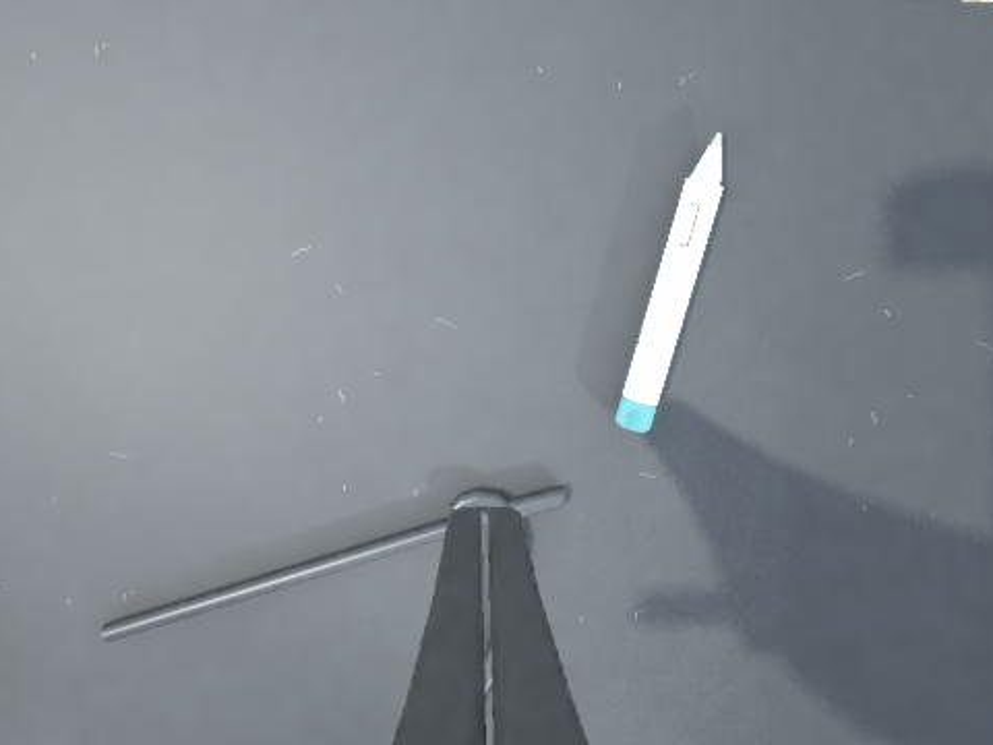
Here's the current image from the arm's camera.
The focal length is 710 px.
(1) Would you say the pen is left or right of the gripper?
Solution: right
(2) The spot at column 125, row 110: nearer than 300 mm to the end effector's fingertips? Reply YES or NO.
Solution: YES
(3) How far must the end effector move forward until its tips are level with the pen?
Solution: 90 mm
